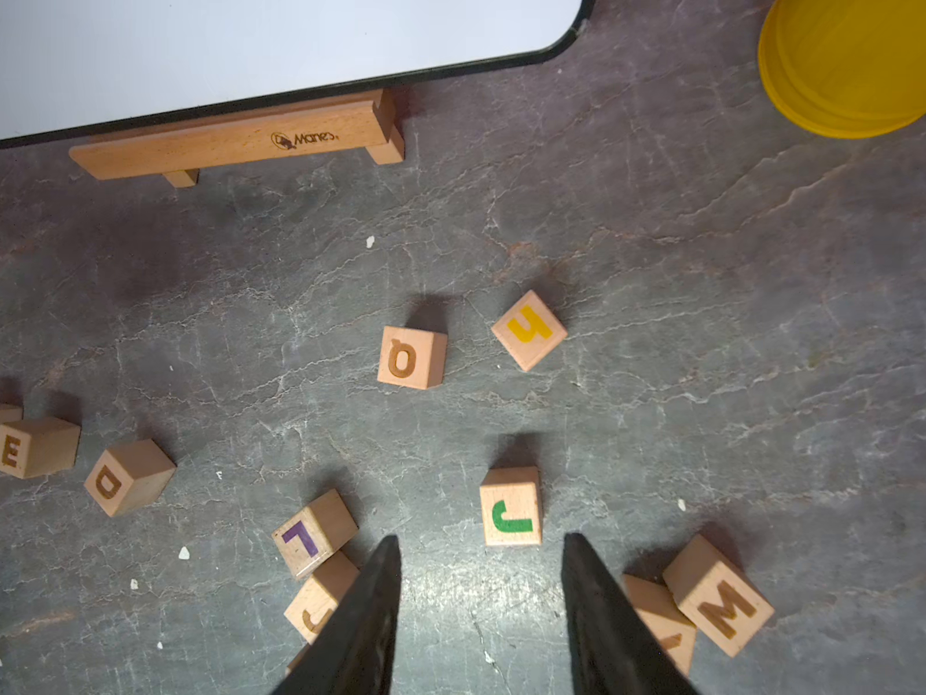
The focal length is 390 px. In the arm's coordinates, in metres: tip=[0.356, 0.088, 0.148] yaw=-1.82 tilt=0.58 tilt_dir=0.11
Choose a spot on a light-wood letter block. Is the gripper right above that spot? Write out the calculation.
Light-wood letter block: at (713, 592)
Where the gripper would land: (532, 451)
Error right in the picture ≈ 0.087 m
Error up in the picture ≈ -0.052 m
Picture right, in the arm's axes = (cos(yaw), sin(yaw)) = (cos(-1.82), sin(-1.82)) = (-0.247, -0.969)
Picture up, in the arm's axes = (-sin(yaw), cos(yaw)) = (0.969, -0.247)
Move = error right × picture right + error up × picture up = 0.087 × (-0.247, -0.969) + (-0.052) × (0.969, -0.247) = (-0.072, -0.071) m
New position = tip + move = (0.356, 0.088) + (-0.072, -0.071) = (0.284, 0.017) m
Distance to move = √((-0.072)² + (-0.071)²) = 0.101 m
Lined up (within 0.02 m)? 0.101 ≥ 0.02, so no
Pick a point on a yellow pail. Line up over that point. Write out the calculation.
Yellow pail: at (860, 63)
Where the gripper would land: (532, 451)
Error right in the picture ≈ 0.143 m
Error up in the picture ≈ 0.165 m
Picture right, in the arm's axes = (cos(yaw), sin(yaw)) = (cos(-1.82), sin(-1.82)) = (-0.247, -0.969)
Picture up, in the arm's axes = (-sin(yaw), cos(yaw)) = (0.969, -0.247)
Move = error right × picture right + error up × picture up = 0.143 × (-0.247, -0.969) + 0.165 × (0.969, -0.247) = (0.125, -0.179) m
New position = tip + move = (0.356, 0.088) + (0.125, -0.179) = (0.481, -0.091) m
Distance to move = √(0.125² + (-0.179)²) = 0.218 m
Lined up to begin with (within 0.02 m)? 0.218 ≥ 0.02, so no
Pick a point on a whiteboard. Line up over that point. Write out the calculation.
Whiteboard: at (50, 68)
Where the gripper would land: (532, 451)
Error right in the picture ≈ -0.241 m
Error up in the picture ≈ 0.188 m
Picture right, in the arm's axes = (cos(yaw), sin(yaw)) = (cos(-1.82), sin(-1.82)) = (-0.247, -0.969)
Picture up, in the arm's axes = (-sin(yaw), cos(yaw)) = (0.969, -0.247)
Move = error right × picture right + error up × picture up = -0.241 × (-0.247, -0.969) + 0.188 × (0.969, -0.247) = (0.242, 0.187) m
New position = tip + move = (0.356, 0.088) + (0.242, 0.187) = (0.598, 0.275) m
Distance to move = √(0.242² + 0.187²) = 0.306 m
Lined up to begin with (within 0.02 m)? 0.306 ≥ 0.02, so no
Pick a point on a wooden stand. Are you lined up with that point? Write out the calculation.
Wooden stand: at (351, 121)
Where the gripper would land: (532, 451)
Error right in the picture ≈ -0.083 m
Error up in the picture ≈ 0.159 m
Picture right, in the arm's axes = (cos(yaw), sin(yaw)) = (cos(-1.82), sin(-1.82)) = (-0.247, -0.969)
Picture up, in the arm's axes = (-sin(yaw), cos(yaw)) = (0.969, -0.247)
Move = error right × picture right + error up × picture up = -0.083 × (-0.247, -0.969) + 0.159 × (0.969, -0.247) = (0.175, 0.041) m
New position = tip + move = (0.356, 0.088) + (0.175, 0.041) = (0.531, 0.129) m
Distance to move = √(0.175² + 0.041²) = 0.180 m
Lined up (within 0.02 m)? 0.180 ≥ 0.02, so no
